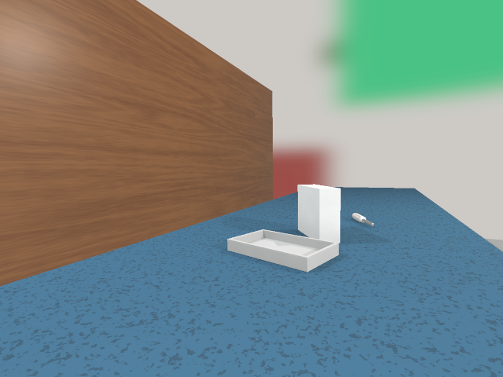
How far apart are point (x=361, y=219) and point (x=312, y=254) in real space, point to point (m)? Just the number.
0.297
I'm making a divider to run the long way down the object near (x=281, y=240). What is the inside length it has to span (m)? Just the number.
0.123
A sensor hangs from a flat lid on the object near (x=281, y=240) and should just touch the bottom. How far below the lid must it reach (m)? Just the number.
0.012
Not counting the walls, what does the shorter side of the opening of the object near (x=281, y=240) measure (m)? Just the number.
0.072
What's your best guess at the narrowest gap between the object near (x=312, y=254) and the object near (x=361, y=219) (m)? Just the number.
0.189
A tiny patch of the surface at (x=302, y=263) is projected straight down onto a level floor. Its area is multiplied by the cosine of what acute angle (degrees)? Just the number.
90
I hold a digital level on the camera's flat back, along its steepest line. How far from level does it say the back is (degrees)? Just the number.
86
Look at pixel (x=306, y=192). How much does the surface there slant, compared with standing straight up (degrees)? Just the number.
0
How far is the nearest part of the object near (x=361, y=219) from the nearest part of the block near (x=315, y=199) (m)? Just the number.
0.103
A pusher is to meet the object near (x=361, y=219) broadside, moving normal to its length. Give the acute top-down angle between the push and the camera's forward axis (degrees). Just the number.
89
